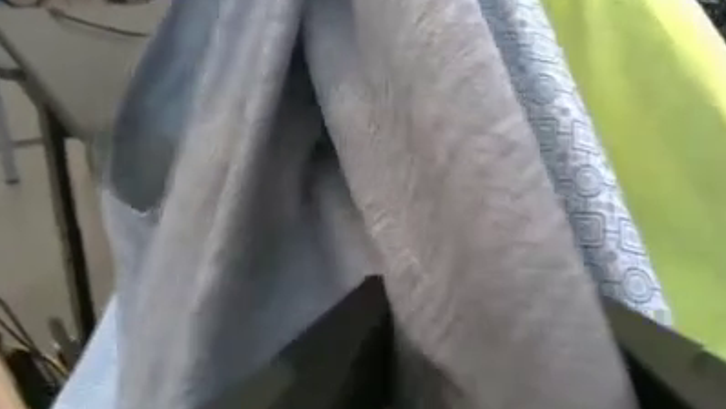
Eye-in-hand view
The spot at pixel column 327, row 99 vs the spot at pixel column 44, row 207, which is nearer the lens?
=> The spot at pixel column 327, row 99
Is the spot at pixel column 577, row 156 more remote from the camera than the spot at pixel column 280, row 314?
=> Nope
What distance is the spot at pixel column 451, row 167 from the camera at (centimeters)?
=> 8.2 cm
